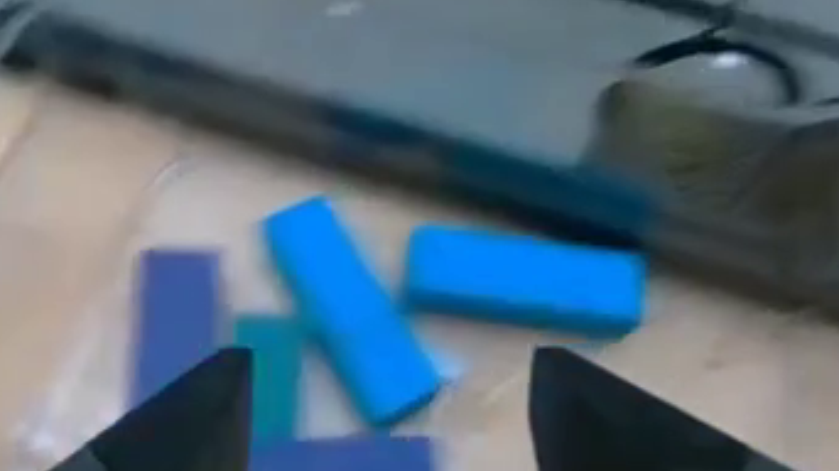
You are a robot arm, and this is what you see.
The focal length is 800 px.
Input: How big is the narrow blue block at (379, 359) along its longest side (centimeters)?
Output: approximately 8 cm
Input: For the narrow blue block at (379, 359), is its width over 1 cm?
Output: yes
